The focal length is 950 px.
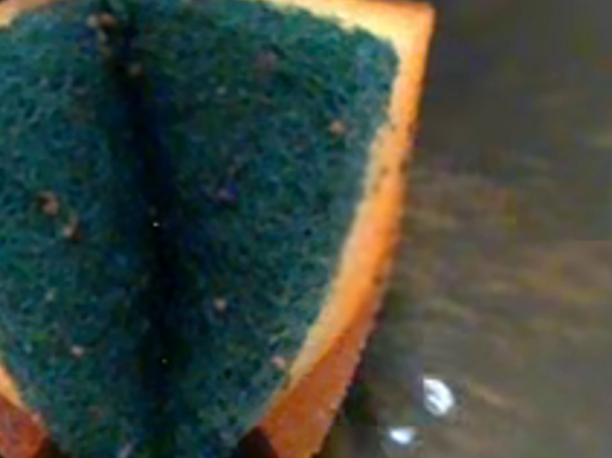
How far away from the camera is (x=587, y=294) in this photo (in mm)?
131

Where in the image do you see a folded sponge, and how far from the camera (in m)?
[146,218], 0.083 m

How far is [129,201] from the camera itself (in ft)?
0.270

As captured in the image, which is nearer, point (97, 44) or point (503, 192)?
point (97, 44)

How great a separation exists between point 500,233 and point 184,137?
0.056 metres

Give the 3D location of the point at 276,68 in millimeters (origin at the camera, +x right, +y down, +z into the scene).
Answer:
(-3, -15, 85)

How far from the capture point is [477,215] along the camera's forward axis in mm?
126

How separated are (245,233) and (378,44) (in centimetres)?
2.1

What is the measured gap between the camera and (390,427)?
13.0 centimetres

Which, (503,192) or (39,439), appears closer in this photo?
(39,439)

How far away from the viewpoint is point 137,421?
0.256 ft

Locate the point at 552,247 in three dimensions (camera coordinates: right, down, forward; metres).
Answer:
(0.031, 0.002, 0.129)

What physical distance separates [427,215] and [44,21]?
5.9 cm

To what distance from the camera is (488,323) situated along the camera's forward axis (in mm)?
129

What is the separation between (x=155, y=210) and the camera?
8.3 cm

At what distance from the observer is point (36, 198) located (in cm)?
8.0

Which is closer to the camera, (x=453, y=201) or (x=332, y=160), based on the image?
(x=332, y=160)
